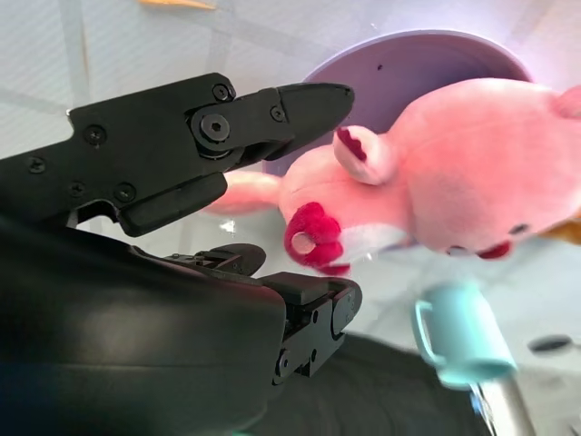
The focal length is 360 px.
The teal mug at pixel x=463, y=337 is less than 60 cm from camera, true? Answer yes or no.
yes
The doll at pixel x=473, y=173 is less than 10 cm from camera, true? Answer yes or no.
no
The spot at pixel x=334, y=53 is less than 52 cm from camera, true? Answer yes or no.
yes
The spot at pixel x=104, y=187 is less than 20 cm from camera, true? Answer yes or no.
yes
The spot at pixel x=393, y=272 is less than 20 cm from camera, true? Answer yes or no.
no
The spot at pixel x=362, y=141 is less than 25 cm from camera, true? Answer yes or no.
yes
